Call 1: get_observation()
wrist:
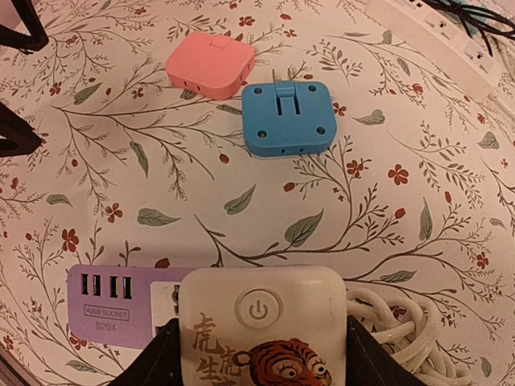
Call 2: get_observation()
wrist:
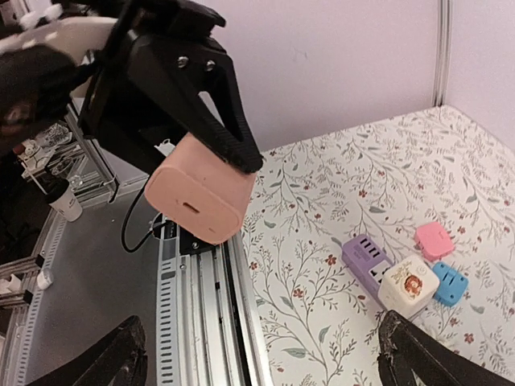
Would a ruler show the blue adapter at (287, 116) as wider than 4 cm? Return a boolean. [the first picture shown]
True
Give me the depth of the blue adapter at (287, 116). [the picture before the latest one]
18.3 cm
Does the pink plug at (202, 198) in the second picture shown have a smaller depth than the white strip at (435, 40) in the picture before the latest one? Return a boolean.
True
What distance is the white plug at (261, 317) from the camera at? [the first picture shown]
7.8 cm
